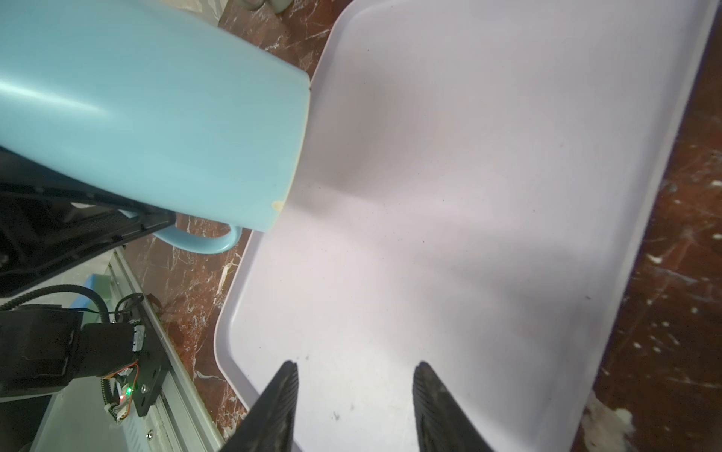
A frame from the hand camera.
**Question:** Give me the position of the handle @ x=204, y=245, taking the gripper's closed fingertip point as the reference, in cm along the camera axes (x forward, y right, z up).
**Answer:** (6.6, -9.1, 4.0)

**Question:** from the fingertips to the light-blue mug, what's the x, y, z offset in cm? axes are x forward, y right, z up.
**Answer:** (-0.2, -7.4, 9.3)

